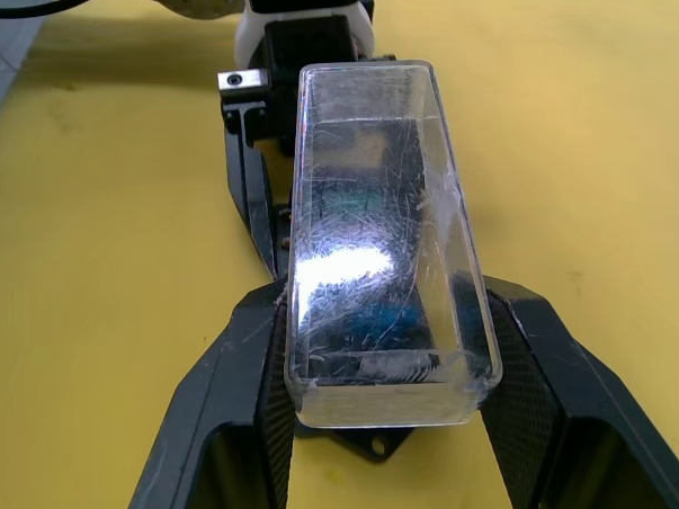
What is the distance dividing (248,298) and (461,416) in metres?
0.046

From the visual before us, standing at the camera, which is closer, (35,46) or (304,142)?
(304,142)

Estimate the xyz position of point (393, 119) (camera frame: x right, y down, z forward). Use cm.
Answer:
(1.4, -3.4, 11.3)

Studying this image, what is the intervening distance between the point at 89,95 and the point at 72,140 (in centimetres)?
3.5

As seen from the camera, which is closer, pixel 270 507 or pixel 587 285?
pixel 270 507

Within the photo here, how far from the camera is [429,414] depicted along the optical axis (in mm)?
82

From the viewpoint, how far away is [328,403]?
0.250 ft

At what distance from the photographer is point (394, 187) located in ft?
0.331

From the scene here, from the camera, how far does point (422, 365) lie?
72 millimetres

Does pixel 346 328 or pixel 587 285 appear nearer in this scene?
pixel 346 328

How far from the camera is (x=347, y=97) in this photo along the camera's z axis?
11.5 centimetres

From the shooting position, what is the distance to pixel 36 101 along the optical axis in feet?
0.708

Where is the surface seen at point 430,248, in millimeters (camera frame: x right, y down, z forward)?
(19, -1, 91)

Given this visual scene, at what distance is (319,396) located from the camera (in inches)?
2.90

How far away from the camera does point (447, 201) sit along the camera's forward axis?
0.095 meters

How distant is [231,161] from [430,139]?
3.61 inches

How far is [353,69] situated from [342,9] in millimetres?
91

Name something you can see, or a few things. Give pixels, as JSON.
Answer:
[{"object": "clear cover", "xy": [380, 256]}]
